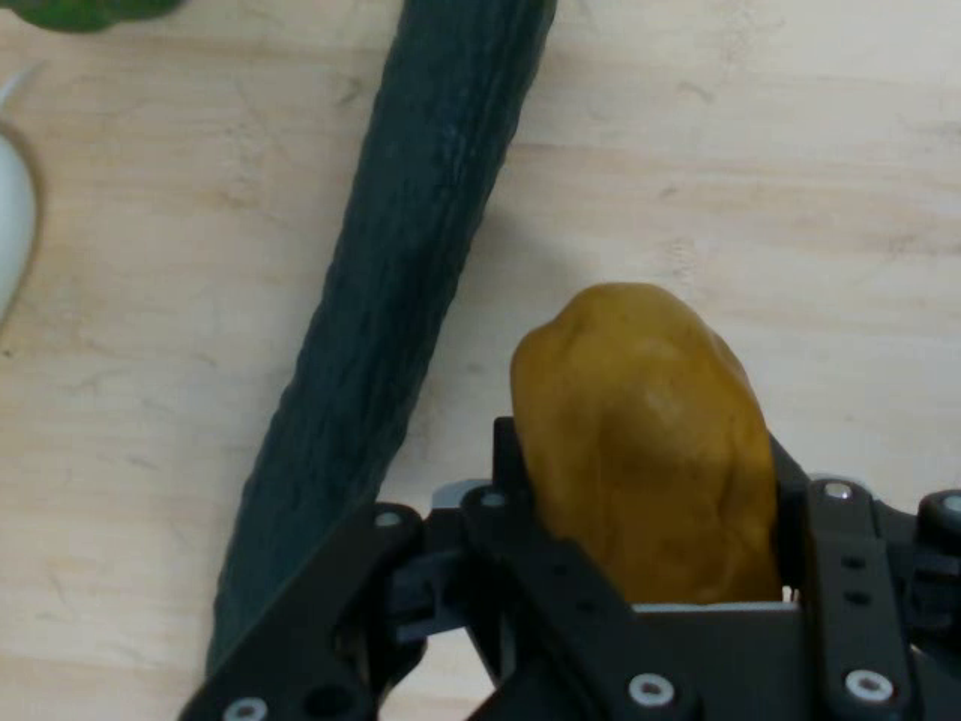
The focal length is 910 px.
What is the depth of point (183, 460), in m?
0.272
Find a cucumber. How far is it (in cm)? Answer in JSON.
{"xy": [406, 302], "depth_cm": 24.3}
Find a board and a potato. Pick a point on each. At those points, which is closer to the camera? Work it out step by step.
Board: pixel (796, 167), depth ≈ 25.5 cm
Potato: pixel (646, 437), depth ≈ 15.2 cm
Compare the depths: 15.2 < 25.5
Closer to the camera: potato
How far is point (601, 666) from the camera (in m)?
0.097
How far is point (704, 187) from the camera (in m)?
0.258
